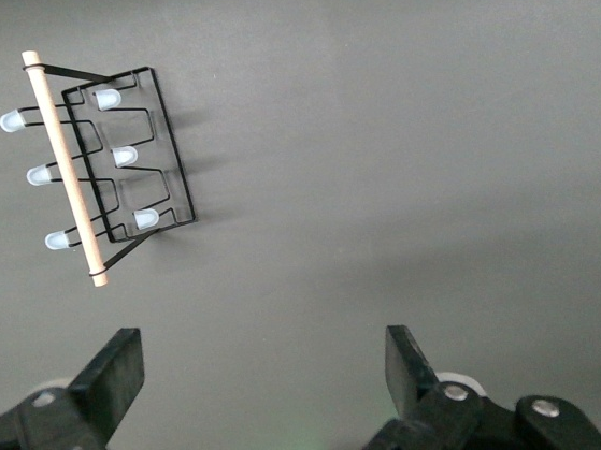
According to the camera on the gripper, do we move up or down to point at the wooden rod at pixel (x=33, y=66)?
up
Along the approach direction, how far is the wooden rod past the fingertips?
10.3 in
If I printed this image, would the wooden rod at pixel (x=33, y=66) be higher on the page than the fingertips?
yes
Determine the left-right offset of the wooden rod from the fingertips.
9.7 in left
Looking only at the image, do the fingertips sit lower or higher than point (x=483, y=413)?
higher
